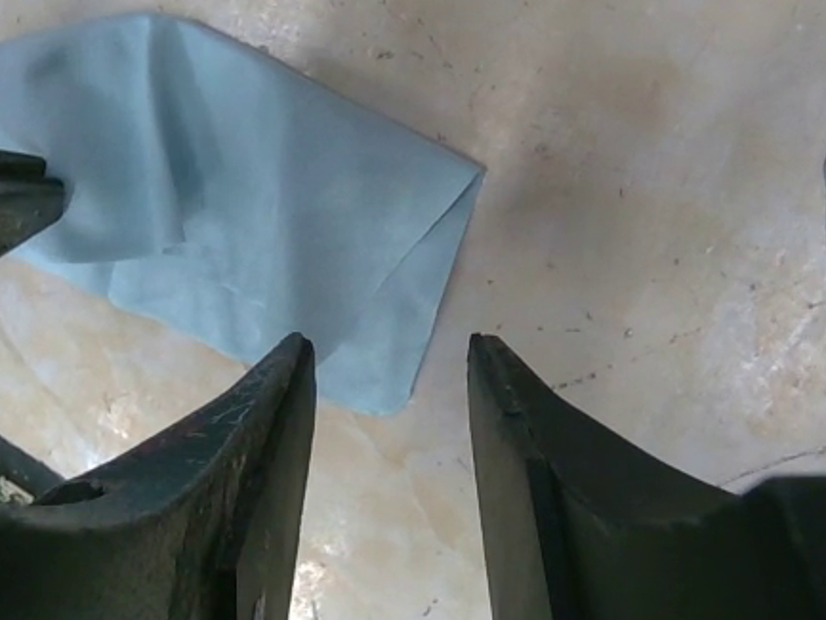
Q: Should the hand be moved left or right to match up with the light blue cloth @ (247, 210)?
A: left
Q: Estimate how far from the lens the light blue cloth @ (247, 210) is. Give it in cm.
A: 19cm
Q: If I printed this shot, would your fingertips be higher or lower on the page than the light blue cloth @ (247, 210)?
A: lower
